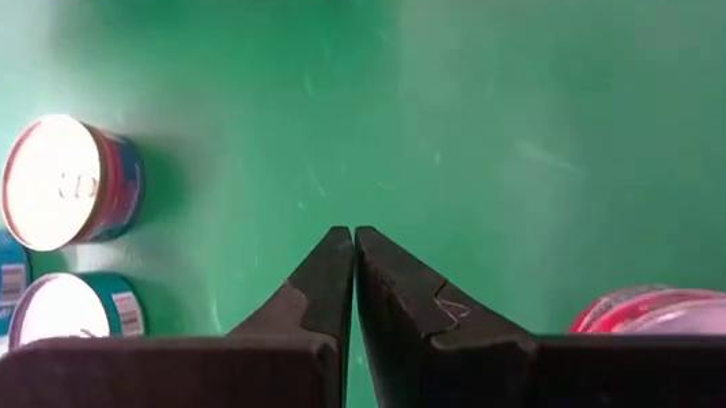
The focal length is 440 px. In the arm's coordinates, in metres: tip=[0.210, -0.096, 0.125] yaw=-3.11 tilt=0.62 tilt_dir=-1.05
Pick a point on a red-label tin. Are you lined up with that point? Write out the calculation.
Red-label tin: at (655, 313)
Spot straight below the gripper: (413, 248)
Offset right in the image ≈ 0.087 m
Offset up in the image ≈ -0.023 m
Image right, in the arm's axes = (cos(yaw), sin(yaw)) = (cos(-3.11), sin(-3.11)) = (-1.000, -0.032)
Image up, in the arm's axes = (-sin(yaw), cos(yaw)) = (0.032, -1.000)
Move = offset right * image right + offset up * image up = 0.087 * (-1.000, -0.032) + (-0.023) * (0.032, -1.000) = (-0.088, 0.020) m
Target = tip + move = (0.210, -0.096) + (-0.088, 0.020) = (0.122, -0.076) m
Distance to move = sqrt((-0.088)^2 + 0.020^2) = 0.090 m
Lined up (within 0.02 m)? 0.090 >= 0.02, so no
